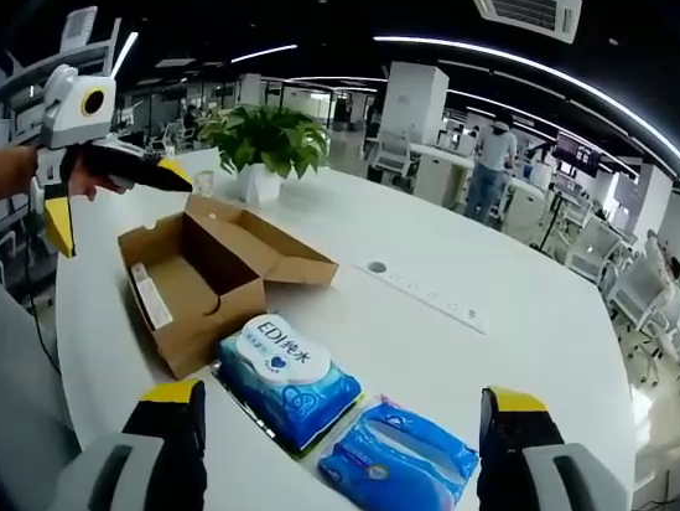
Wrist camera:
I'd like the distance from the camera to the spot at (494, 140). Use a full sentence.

The spot at (494, 140) is at a depth of 2.063 metres.

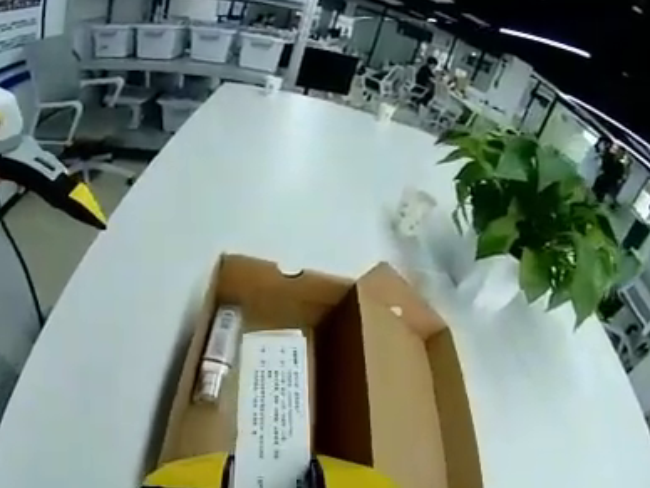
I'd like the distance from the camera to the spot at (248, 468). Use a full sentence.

The spot at (248, 468) is at a depth of 0.097 metres.

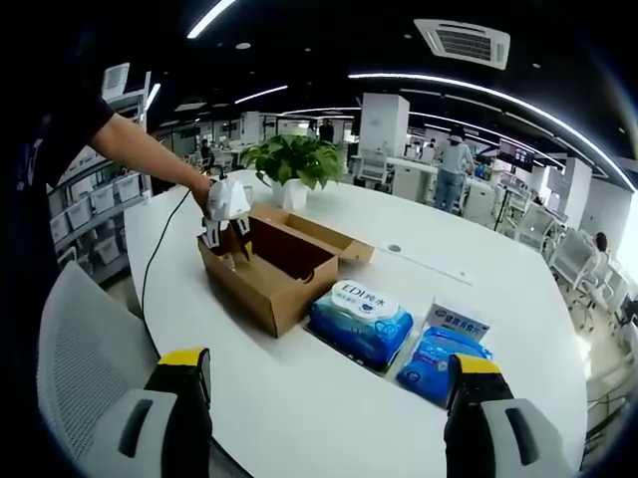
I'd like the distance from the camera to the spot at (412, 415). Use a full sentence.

The spot at (412, 415) is at a depth of 0.207 metres.

